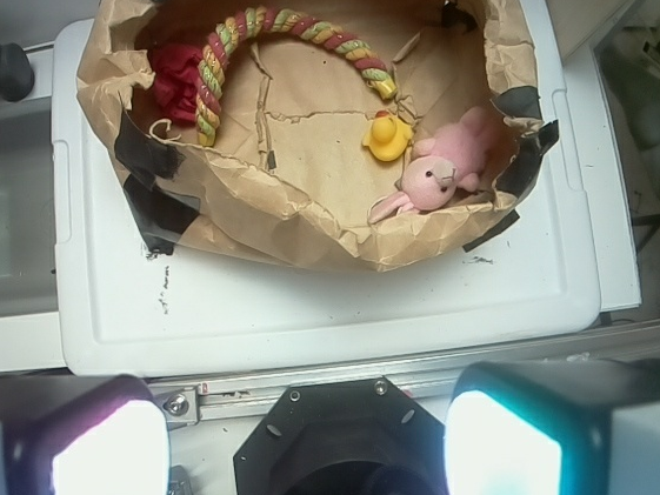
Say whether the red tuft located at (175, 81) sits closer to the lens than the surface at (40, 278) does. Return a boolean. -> true
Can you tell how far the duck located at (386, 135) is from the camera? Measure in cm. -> Around 28.7cm.
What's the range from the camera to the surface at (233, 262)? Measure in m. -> Depth: 0.296m.
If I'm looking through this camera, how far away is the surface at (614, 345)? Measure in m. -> The camera is 0.312m from the surface at (614, 345).
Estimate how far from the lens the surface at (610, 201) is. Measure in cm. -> The depth is 32.6cm.
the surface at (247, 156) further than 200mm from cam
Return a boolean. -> true
